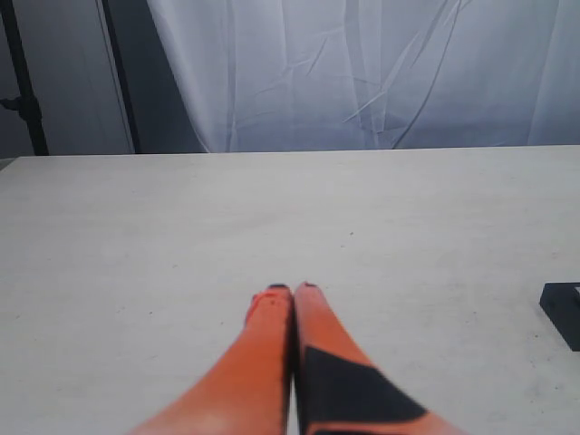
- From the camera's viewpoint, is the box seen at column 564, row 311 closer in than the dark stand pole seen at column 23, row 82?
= yes
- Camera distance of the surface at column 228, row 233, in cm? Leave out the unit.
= 51
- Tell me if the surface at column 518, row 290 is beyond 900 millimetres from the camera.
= no
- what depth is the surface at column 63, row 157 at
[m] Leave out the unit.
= 0.71
